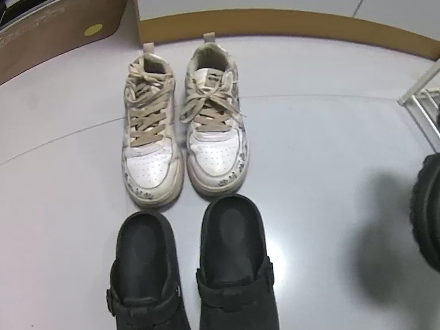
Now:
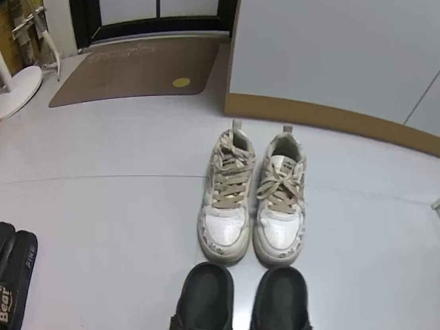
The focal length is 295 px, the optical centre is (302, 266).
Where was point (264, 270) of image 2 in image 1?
[206, 204]
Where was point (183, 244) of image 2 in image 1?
[110, 199]
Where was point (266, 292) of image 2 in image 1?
[211, 232]
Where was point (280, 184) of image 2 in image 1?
[206, 100]
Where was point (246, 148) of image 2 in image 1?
[162, 71]
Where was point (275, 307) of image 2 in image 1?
[225, 247]
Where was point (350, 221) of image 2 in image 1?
[302, 129]
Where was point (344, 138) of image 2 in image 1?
[284, 41]
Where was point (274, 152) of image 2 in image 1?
[197, 68]
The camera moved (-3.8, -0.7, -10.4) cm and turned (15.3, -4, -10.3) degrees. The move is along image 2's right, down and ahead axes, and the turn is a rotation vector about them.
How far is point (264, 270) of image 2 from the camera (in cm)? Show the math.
In image 1: (206, 204)
Lens distortion: too large to triangulate
Depth by eye ≈ 59.2 cm
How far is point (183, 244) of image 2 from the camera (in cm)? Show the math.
In image 1: (110, 199)
Lens distortion: too large to triangulate
Depth by eye ≈ 56.6 cm
